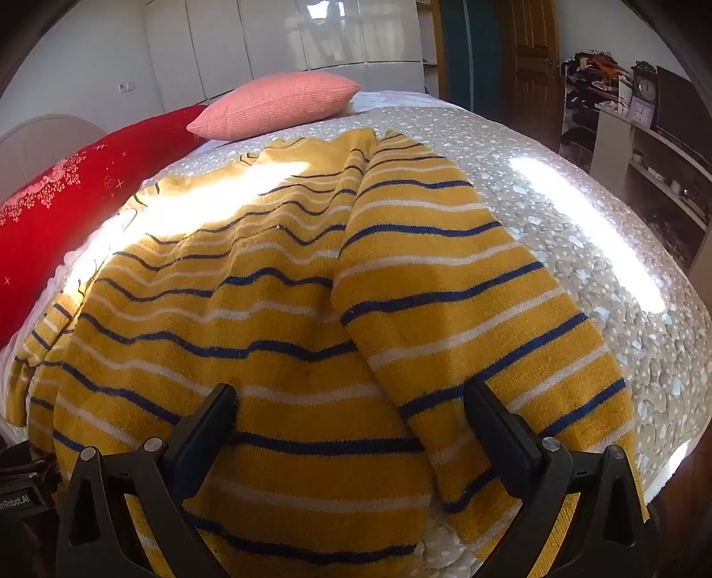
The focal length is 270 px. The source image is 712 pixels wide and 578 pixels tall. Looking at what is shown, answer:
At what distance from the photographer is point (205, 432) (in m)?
0.08

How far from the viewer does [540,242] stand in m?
0.15

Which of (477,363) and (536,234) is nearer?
(477,363)

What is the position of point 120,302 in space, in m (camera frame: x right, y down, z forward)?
(-0.174, -0.003, 0.152)

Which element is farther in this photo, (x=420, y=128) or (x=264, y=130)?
(x=264, y=130)

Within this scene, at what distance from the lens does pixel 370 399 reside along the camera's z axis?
0.10 metres

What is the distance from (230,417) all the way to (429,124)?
518mm

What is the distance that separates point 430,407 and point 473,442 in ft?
0.07

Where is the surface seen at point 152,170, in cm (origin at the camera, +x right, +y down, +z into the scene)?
(-53.0, -36.2, 51.8)

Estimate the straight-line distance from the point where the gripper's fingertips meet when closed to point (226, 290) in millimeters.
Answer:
83

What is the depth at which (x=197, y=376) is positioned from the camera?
0.11 metres

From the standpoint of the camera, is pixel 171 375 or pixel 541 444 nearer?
pixel 541 444

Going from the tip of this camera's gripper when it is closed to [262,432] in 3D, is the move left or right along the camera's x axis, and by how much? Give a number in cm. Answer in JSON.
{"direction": "left", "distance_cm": 3.5}

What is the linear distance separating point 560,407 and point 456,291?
7.1cm

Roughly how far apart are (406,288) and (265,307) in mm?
66

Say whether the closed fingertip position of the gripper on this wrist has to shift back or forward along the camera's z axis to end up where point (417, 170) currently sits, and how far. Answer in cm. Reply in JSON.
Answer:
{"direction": "forward", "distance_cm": 4.2}

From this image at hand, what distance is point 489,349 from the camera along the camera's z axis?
10.5 cm

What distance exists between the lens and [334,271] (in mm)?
125

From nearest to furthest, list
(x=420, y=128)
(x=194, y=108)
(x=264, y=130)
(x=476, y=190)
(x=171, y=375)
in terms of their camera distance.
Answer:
1. (x=171, y=375)
2. (x=476, y=190)
3. (x=420, y=128)
4. (x=264, y=130)
5. (x=194, y=108)

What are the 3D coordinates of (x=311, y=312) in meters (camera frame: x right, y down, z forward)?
(-0.019, 0.003, 0.125)

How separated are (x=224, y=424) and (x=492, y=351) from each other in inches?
4.40

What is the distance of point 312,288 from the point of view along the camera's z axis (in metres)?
0.13

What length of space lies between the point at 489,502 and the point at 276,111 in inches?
26.49

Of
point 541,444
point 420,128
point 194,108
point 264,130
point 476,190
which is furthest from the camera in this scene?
point 194,108

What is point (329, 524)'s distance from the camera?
0.07 metres

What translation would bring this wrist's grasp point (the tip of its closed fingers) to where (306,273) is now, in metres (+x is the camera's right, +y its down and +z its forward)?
(-0.025, -0.054, 0.011)

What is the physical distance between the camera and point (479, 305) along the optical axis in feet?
0.39
